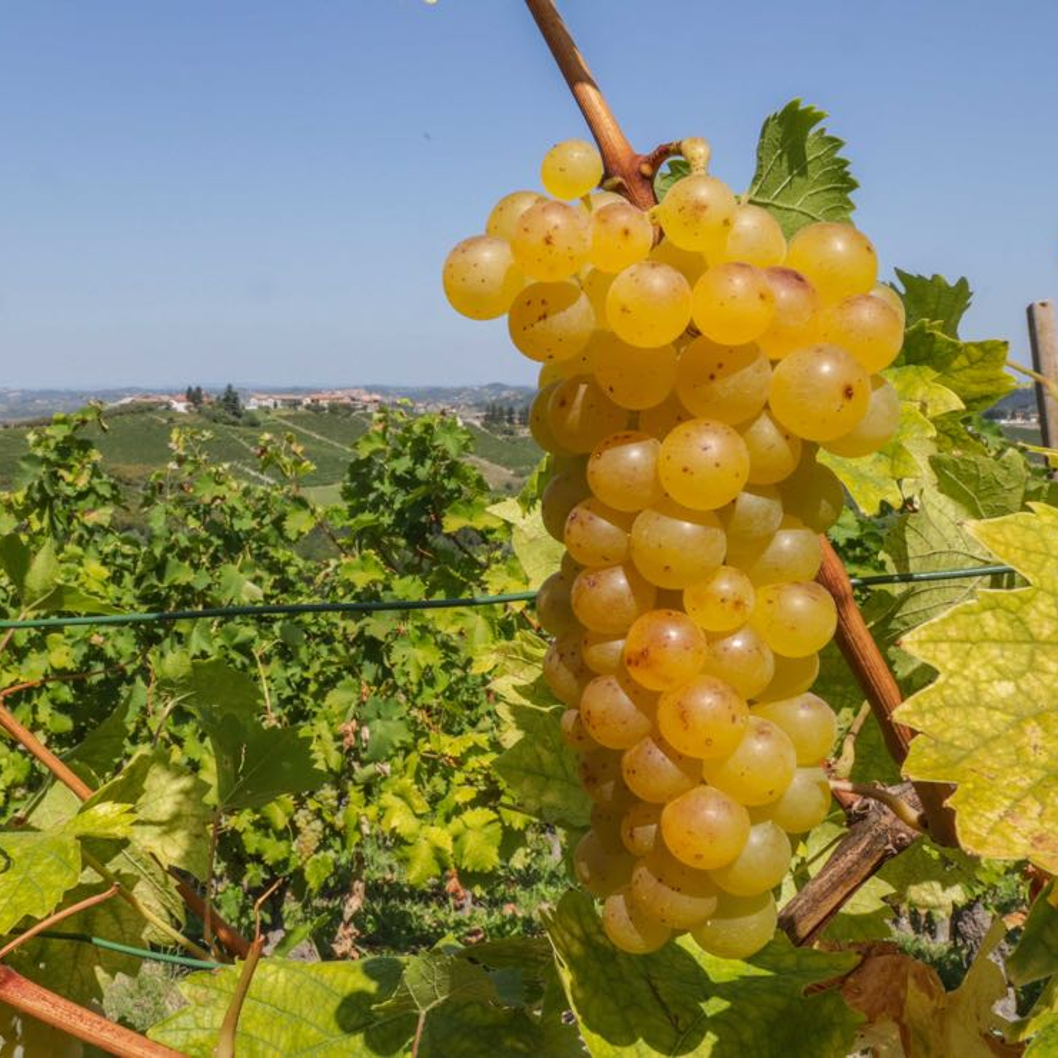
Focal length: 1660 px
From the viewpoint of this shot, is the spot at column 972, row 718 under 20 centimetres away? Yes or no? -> no
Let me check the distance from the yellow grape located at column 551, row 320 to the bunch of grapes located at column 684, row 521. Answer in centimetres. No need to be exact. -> approx. 5 centimetres
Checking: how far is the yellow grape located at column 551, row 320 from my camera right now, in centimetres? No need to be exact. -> approx. 34 centimetres
